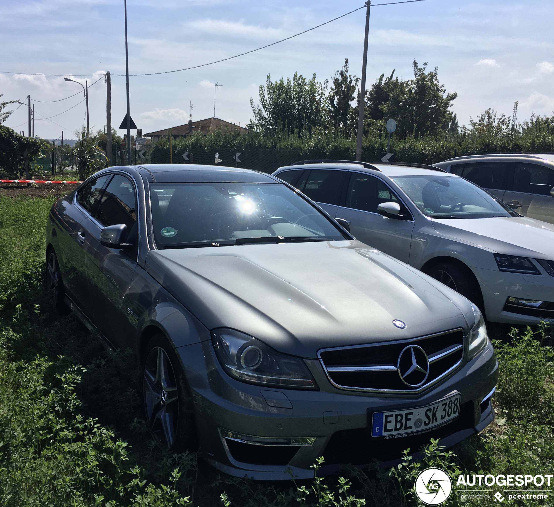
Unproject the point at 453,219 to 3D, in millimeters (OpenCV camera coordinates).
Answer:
(1879, -357, 5484)

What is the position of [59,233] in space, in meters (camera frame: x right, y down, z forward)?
(-2.13, -0.19, 5.05)

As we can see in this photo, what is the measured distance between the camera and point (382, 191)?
20.0 feet

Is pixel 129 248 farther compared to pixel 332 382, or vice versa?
pixel 129 248

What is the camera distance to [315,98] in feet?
155

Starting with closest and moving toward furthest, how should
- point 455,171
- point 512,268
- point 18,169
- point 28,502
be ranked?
point 28,502 → point 512,268 → point 455,171 → point 18,169

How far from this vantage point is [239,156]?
27453mm

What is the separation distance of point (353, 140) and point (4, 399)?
2356 cm

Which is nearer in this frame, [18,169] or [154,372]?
[154,372]

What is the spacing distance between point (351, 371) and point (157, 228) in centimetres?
168

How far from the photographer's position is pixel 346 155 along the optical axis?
24.2 meters

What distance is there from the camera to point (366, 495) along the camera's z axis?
2.42m

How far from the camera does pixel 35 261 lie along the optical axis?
6.55m

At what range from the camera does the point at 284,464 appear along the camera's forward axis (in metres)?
2.31

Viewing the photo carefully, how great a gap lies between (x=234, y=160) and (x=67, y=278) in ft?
83.5

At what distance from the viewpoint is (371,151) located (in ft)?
74.5

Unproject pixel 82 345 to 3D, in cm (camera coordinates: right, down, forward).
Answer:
(-154, 73, 409)

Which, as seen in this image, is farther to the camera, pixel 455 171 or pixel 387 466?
pixel 455 171

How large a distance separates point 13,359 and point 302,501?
2738 millimetres

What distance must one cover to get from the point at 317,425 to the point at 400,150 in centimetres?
2052

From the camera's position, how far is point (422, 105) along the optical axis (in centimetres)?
4309

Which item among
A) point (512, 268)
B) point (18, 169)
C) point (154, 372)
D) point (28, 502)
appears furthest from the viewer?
point (18, 169)

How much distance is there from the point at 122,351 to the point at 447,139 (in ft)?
68.4
